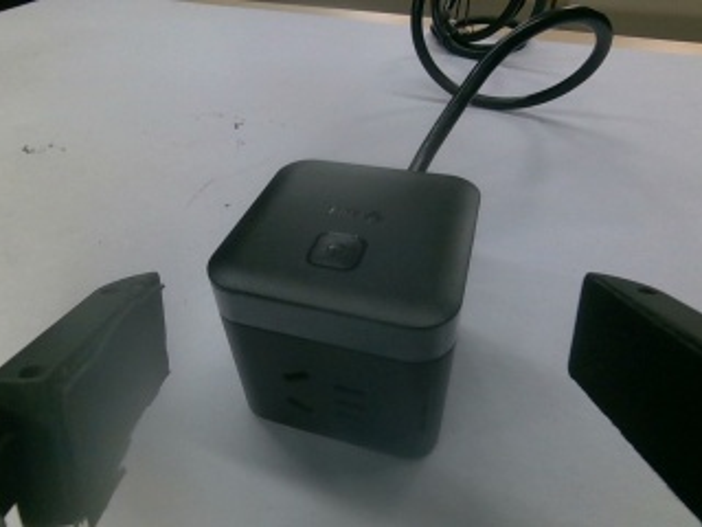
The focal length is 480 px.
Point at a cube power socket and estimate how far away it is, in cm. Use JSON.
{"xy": [349, 301], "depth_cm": 10.3}
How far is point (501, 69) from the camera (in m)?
0.340
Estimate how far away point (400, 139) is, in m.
0.270
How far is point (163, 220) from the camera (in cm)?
22.7
